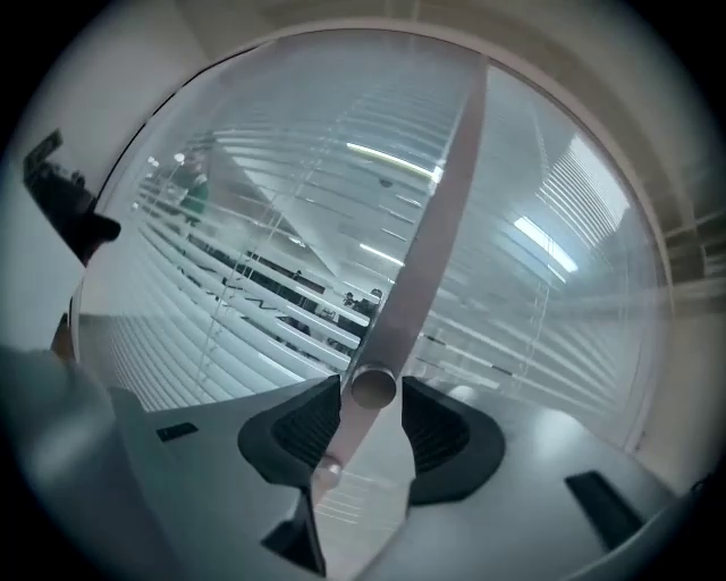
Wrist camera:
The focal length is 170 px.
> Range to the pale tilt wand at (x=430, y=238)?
130 mm
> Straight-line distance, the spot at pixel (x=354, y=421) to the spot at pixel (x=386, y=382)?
46 mm
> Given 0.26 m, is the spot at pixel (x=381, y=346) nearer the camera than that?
yes
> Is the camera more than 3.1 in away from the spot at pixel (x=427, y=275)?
yes
